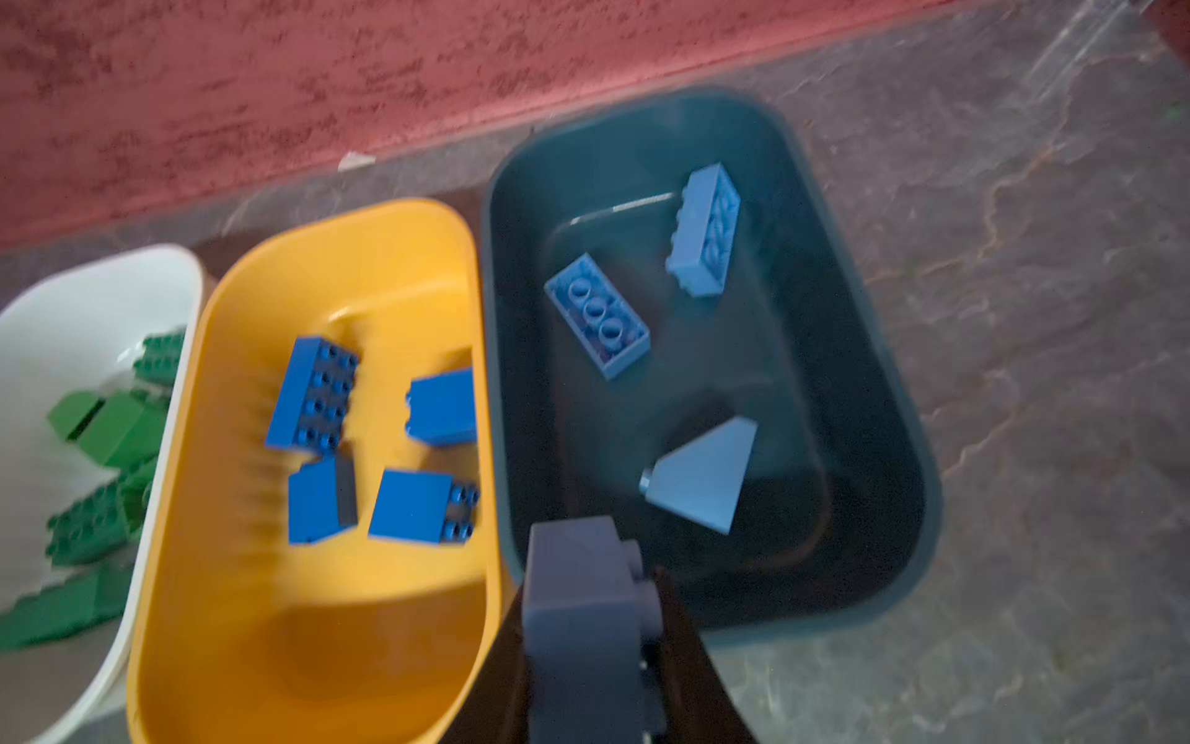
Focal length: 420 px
check: width of the light blue brick at (605, 323) < 5.5 centimetres?
=> Yes
What's the overall length of the light blue brick at (605, 323)? Roughly is fine. Spell it out.
=> Seven centimetres
If I'm looking through this camera, how far away is the light blue brick at (605, 323)? Roughly is fine. Spell it out.
=> Twenty-three centimetres
